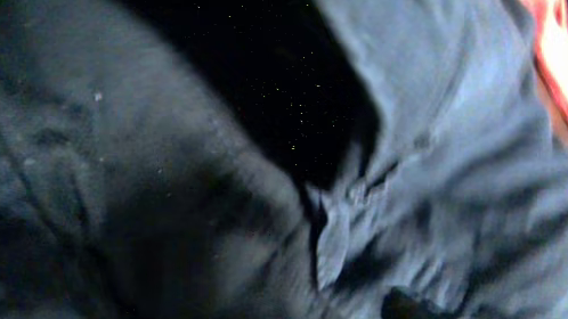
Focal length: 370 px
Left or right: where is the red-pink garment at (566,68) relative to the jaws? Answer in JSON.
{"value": "right"}
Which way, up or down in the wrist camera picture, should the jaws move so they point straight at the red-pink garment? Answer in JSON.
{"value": "up"}
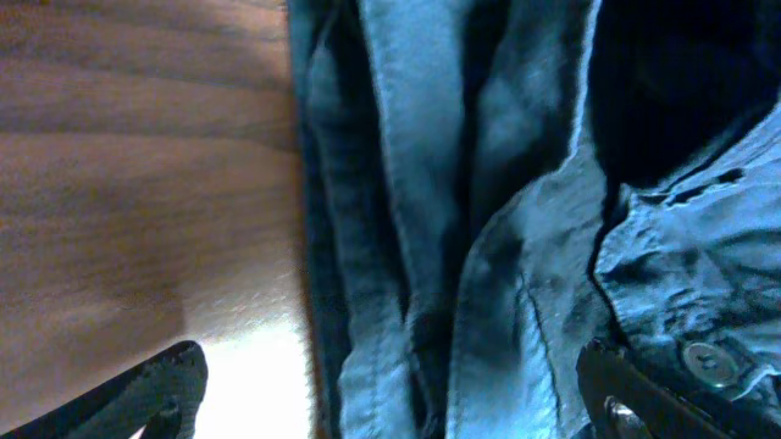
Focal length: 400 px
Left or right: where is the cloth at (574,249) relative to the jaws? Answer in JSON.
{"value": "right"}
